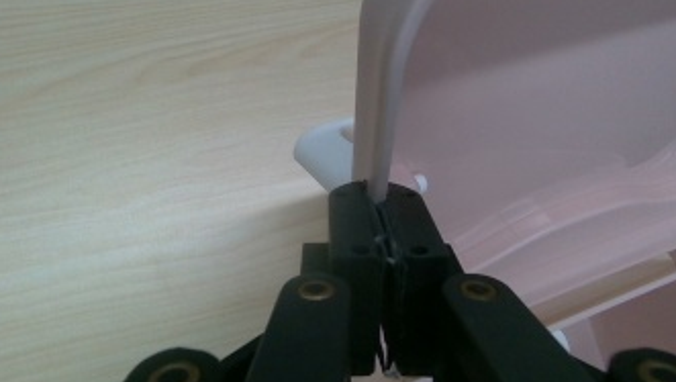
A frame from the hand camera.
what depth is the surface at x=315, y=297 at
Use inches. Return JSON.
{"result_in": 2.8}
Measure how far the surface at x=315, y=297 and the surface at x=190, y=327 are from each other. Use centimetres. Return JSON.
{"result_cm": 23.7}
